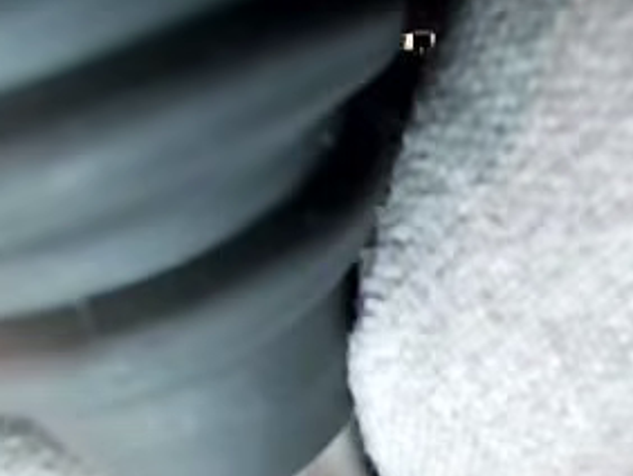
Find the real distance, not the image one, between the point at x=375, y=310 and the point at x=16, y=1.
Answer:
About 1.5 in, straight-line.
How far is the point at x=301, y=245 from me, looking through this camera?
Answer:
Somewhere near 2.4 in.
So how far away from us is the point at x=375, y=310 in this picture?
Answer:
Close to 2.6 in.
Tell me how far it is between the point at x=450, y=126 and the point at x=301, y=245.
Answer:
My estimate is 0.7 in.
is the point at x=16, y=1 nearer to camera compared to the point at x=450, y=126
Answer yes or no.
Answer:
Yes.
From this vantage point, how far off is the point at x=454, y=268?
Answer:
Somewhere near 2.5 in.
